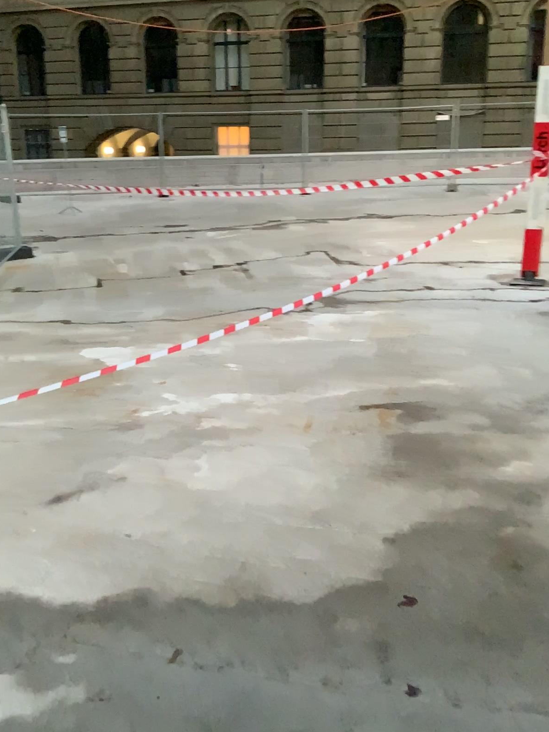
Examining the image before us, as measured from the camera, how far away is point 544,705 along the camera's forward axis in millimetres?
2040

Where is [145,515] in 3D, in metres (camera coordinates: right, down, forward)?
(-0.54, 0.63, 3.13)

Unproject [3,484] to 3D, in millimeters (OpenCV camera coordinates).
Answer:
(-1260, 549, 3428)

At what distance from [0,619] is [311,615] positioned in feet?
3.42

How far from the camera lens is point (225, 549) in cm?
285

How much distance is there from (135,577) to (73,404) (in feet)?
6.36

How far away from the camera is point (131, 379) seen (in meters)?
4.83

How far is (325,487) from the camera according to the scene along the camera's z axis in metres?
3.31

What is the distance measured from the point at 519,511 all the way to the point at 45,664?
1.88 meters

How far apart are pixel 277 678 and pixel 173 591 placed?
0.57 metres

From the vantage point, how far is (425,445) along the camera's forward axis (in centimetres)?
369

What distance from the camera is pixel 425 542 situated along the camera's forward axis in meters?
2.83

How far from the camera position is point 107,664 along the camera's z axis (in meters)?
2.25

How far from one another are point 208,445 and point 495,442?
4.73ft

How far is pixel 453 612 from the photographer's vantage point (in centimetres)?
243

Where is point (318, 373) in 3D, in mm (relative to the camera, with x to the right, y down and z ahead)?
(291, 47, 4849)

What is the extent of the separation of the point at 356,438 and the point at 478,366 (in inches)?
55.9

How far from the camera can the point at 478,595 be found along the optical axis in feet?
8.25
